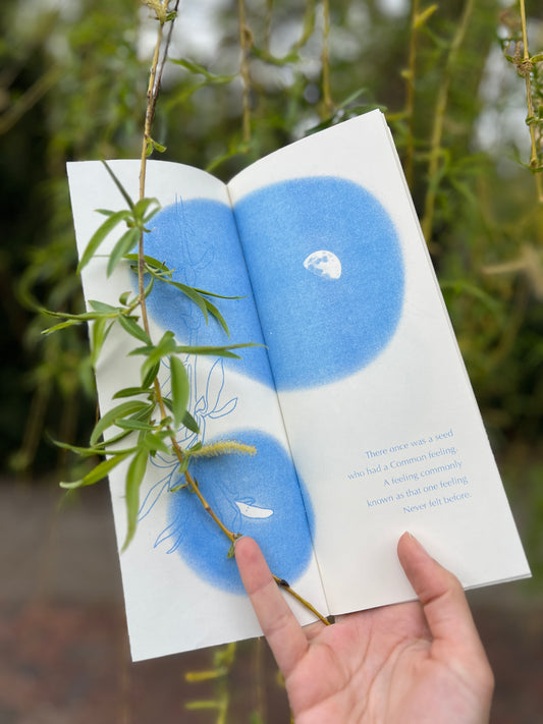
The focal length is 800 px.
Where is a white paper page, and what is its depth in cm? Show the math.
Position in the image: (371, 368)
Edge pixels: (306, 140), (412, 596)
Span in the image = sqrt((412 - 306)^2 + (596 - 140)^2) = 468 px
Physical span ≈ 22.4 cm
Depth = focal length * physical span / span in the image = 800 * 22.4 / 468 = 38.3 cm
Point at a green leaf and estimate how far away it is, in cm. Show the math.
Position in the image: (133, 492)
Edge pixels: (124, 550), (140, 450)
Span in the image = sqrt((140 - 124)^2 + (550 - 450)^2) = 101 px
Physical span ≈ 3.8 cm
Depth = focal length * physical span / span in the image = 800 * 3.8 / 101 = 30.1 cm
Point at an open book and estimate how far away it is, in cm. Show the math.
Position in the image: (301, 392)
Edge pixels: (268, 156), (329, 612)
Span in the image = sqrt((329 - 268)^2 + (612 - 156)^2) = 460 px
Physical span ≈ 21.9 cm
Depth = focal length * physical span / span in the image = 800 * 21.9 / 460 = 38.1 cm
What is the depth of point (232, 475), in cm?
37.9
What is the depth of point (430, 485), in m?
0.37
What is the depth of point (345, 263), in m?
0.39
